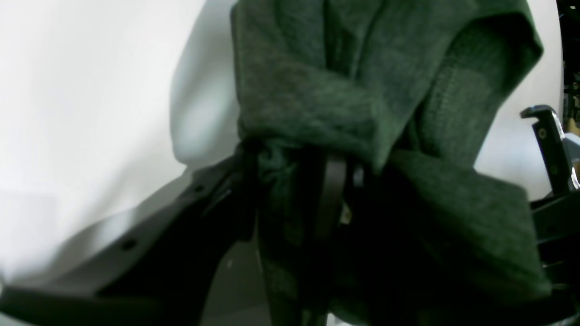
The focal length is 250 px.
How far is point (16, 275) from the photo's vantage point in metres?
0.08
